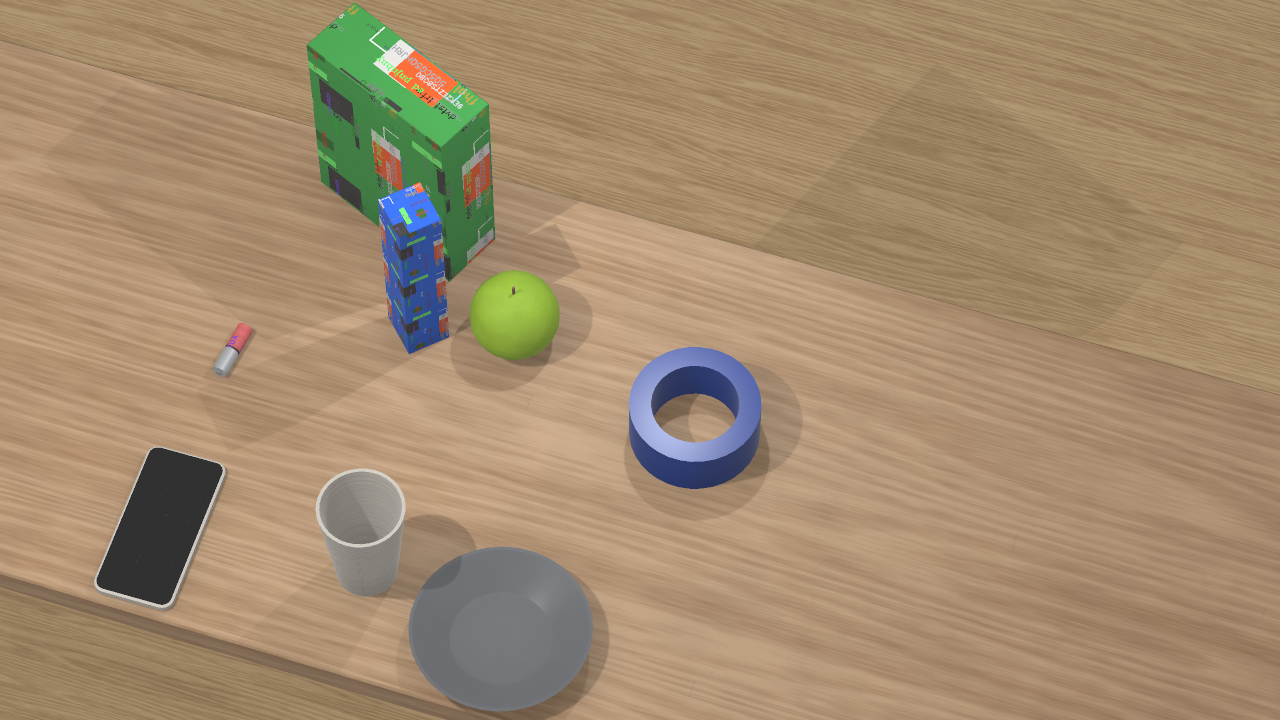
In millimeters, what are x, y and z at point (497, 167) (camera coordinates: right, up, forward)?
(-161, 218, 5243)

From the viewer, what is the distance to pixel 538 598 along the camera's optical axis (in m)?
3.935

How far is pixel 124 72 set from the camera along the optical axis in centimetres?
530.8

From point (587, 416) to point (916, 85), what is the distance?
136.8 centimetres

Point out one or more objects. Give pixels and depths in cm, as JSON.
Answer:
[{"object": "box", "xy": [401, 131], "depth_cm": 394.8}]

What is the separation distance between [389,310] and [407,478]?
0.160 metres

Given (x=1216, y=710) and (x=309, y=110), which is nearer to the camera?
(x=1216, y=710)

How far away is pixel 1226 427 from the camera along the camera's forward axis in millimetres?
4028

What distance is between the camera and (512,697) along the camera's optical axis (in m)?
3.879

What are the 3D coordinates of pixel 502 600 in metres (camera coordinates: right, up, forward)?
(-0.117, -0.204, 3.937)

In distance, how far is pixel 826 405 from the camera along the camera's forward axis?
13.249 feet

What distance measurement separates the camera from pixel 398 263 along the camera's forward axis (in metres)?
3.944

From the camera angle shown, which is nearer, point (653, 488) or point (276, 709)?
point (653, 488)

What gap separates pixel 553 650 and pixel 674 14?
1580 mm

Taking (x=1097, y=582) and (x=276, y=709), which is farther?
(x=276, y=709)

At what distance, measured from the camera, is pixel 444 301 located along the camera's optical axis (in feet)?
13.181

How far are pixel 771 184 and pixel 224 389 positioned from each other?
131.1 centimetres

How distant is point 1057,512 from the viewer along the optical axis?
156.89 inches
